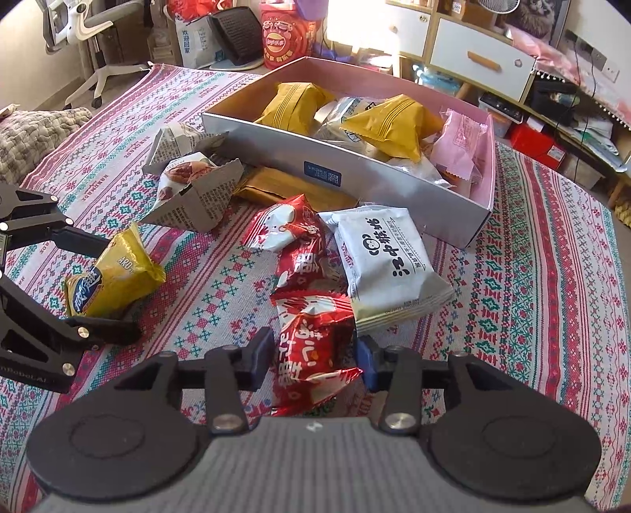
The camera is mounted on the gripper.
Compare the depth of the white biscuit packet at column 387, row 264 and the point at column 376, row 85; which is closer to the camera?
The white biscuit packet at column 387, row 264 is closest.

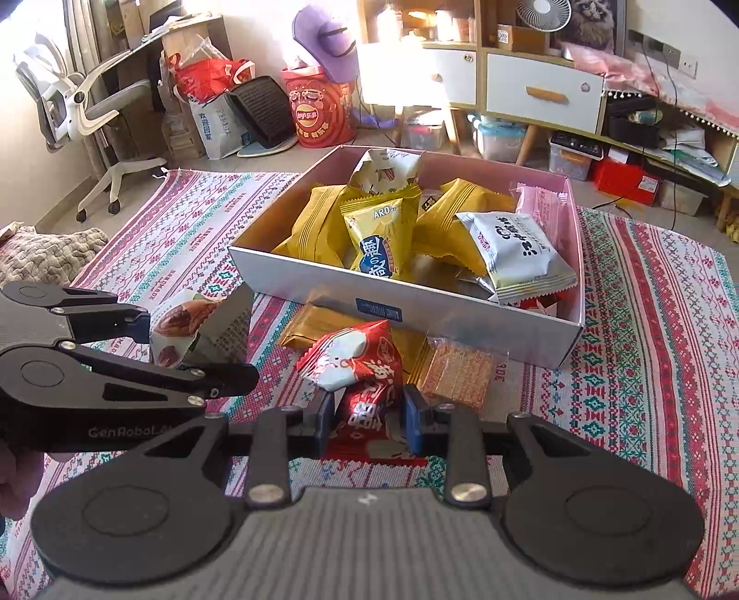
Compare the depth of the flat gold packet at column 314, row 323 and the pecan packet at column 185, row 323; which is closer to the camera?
The pecan packet is closest.

